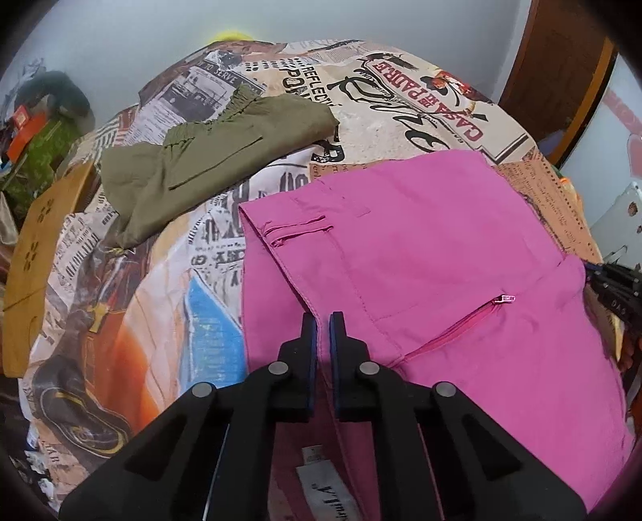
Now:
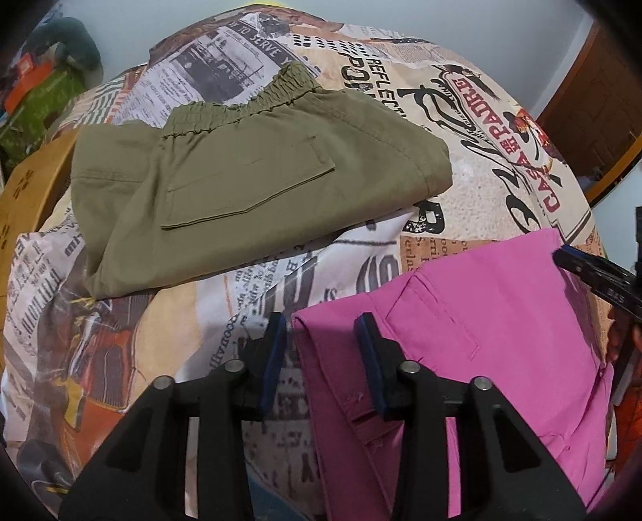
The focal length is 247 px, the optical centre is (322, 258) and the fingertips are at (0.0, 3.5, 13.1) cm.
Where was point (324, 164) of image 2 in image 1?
[257, 136]
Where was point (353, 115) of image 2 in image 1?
[275, 107]
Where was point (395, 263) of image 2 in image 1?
[305, 178]
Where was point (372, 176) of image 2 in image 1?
[281, 134]
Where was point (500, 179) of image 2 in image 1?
[398, 121]
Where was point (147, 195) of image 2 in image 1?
[157, 180]
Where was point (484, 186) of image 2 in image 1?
[382, 128]
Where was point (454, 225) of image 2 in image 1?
[353, 156]
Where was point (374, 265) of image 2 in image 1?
[291, 178]
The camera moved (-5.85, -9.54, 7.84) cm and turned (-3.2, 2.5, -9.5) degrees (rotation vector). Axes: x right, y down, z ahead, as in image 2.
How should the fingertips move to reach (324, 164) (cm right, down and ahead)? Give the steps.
Match in image 1: (257, 136)
Lens distortion: too large to triangulate
Depth by eye ≈ 14.6 cm
Right of the camera ≈ 0.2 cm
Down from the camera ≈ -5.9 cm
From the fingertips = (right, down, depth) - fingertips = (0.2, -5.9, 14.6) - (0.0, 3.5, 13.1) = (0.2, -9.4, 1.5) cm
Would closing now pinch that exact spot? no
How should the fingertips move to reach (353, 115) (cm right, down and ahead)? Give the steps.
Match in image 1: (275, 107)
Lens distortion: too large to triangulate
Depth by eye ≈ 16.7 cm
Right of the camera ≈ 2.4 cm
Down from the camera ≈ -11.1 cm
From the fingertips = (right, down, depth) - fingertips = (2.4, -11.1, 16.7) - (0.0, 3.5, 13.1) = (2.4, -14.6, 3.6) cm
Would closing now pinch that exact spot? no
